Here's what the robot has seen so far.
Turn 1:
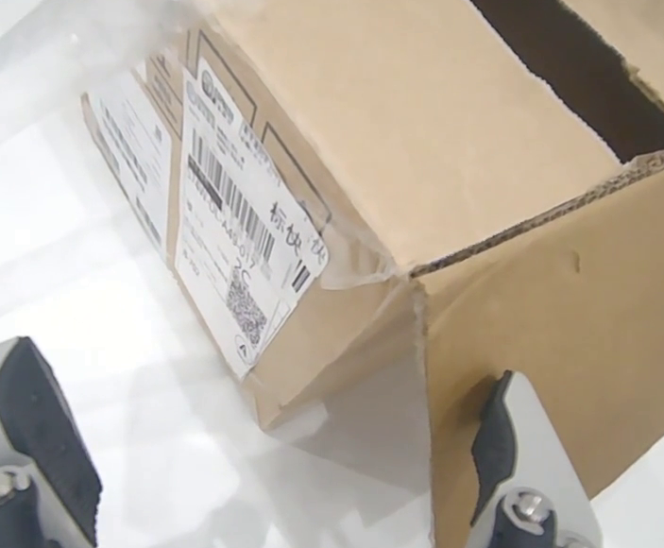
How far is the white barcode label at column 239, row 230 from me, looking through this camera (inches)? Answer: 7.2
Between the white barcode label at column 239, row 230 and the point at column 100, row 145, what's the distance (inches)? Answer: 7.0
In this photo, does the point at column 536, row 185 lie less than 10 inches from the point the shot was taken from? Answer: Yes
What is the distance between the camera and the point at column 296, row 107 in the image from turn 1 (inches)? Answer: 5.4
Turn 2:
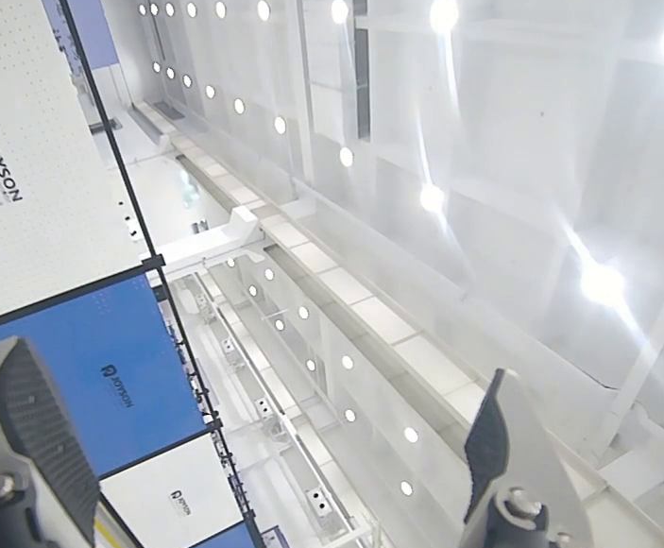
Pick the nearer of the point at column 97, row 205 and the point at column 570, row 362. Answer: point at column 97, row 205
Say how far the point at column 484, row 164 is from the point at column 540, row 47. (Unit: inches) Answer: 72.8
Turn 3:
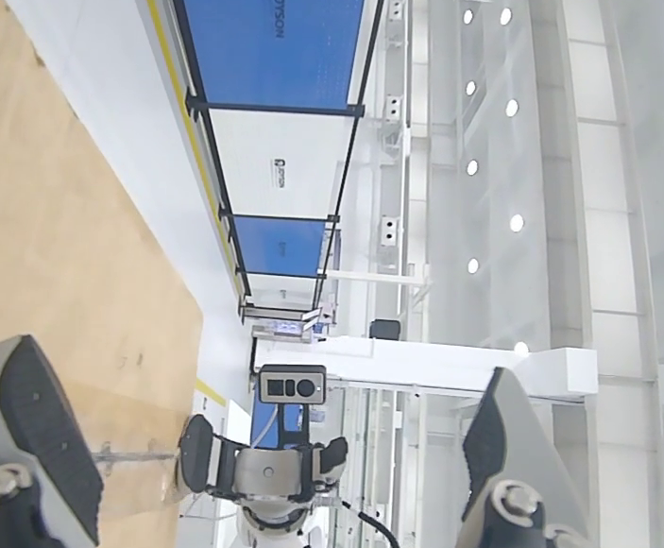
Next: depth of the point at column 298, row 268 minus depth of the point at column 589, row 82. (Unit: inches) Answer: -50.2
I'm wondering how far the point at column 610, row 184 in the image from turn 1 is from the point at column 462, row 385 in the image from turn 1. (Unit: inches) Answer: 2.6
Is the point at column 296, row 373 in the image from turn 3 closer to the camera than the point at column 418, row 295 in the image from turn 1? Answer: No
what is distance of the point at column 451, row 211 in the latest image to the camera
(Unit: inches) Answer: 351.3
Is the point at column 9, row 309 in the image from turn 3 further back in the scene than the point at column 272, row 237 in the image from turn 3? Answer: No
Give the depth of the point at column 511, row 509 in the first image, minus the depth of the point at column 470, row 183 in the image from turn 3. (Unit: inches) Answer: -349.3
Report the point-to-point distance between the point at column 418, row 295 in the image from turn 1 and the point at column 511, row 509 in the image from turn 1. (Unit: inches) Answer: 1.8
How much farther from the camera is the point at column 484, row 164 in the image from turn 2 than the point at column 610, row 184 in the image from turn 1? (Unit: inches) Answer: 313.3
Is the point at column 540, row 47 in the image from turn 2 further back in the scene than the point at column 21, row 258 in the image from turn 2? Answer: Yes
